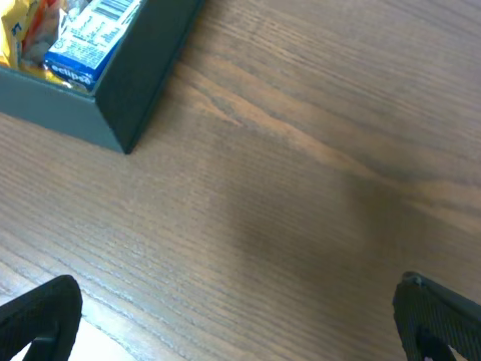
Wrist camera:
Would you say the white barcode packet at (78, 55) is left or right of the gripper? -> Left
Need depth of the white barcode packet at (78, 55) from the camera. (in millimeters) -> 191 millimetres
I'd like to know the vertical offset, gripper frame, from my fingers' line to the white barcode packet at (78, 55). (in millimeters) -> Up 58 millimetres
